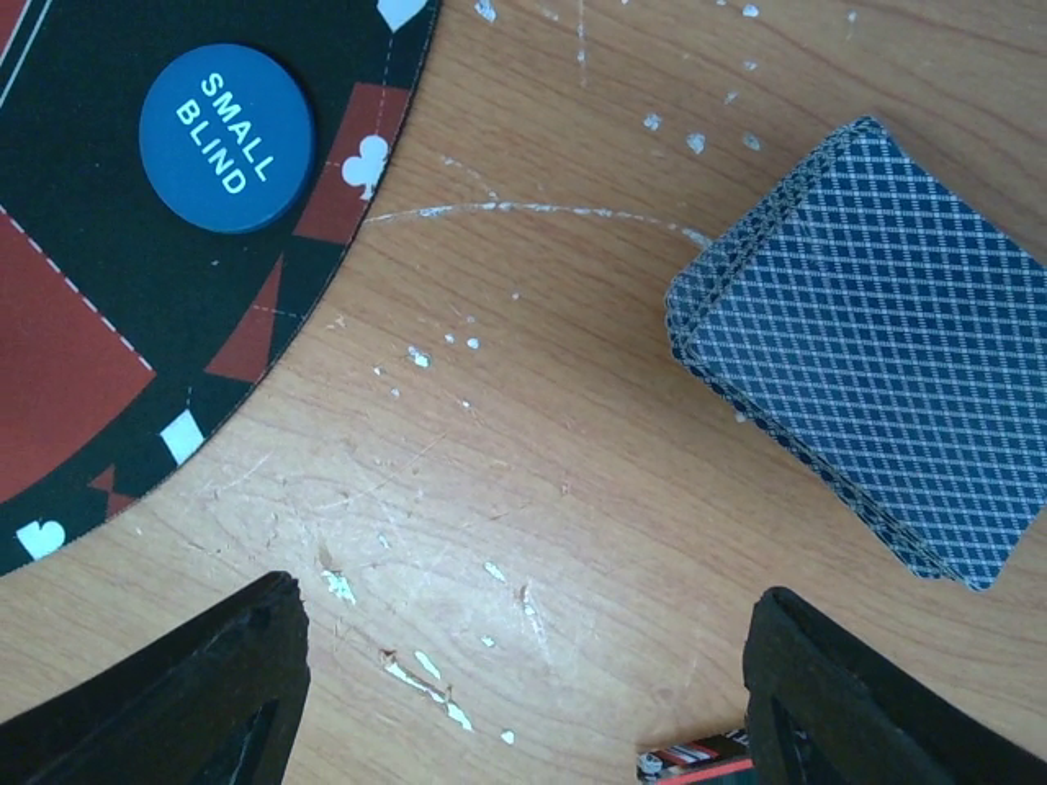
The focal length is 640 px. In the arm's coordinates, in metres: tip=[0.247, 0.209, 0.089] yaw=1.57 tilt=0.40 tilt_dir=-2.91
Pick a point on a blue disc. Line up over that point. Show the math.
Blue disc: at (226, 118)
Spot straight below the gripper: (563, 481)
Offset right in the image ≈ -0.088 m
Offset up in the image ≈ 0.099 m
Image right, in the arm's axes = (cos(yaw), sin(yaw)) = (cos(1.57), sin(1.57)) = (0.001, 1.000)
Image up, in the arm's axes = (-sin(yaw), cos(yaw)) = (-1.000, 0.001)
Move = offset right · image right + offset up · image up = -0.088 · (0.001, 1.000) + 0.099 · (-1.000, 0.001) = (-0.099, -0.088) m
Target = tip + move = (0.247, 0.209) + (-0.099, -0.088) = (0.148, 0.121) m
Distance to move = √((-0.099)² + (-0.088)²) = 0.132 m
Lined up before moving (within 0.02 m)? 0.132 ≥ 0.02, so no
